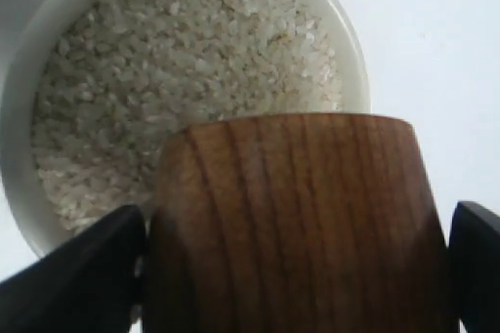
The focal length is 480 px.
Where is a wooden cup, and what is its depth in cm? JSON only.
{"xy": [298, 270], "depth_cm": 8.2}
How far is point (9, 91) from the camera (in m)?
0.131
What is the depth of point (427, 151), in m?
0.295
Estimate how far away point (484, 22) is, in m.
0.303
